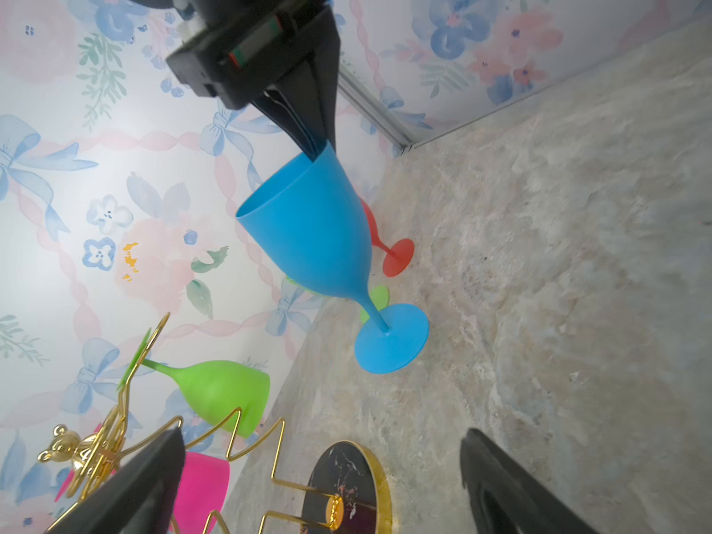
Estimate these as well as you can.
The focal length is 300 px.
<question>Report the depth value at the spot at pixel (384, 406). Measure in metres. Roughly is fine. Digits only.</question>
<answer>0.42</answer>
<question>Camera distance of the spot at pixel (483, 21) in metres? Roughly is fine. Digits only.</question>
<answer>0.52</answer>
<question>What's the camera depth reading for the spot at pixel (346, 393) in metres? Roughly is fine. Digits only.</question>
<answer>0.50</answer>
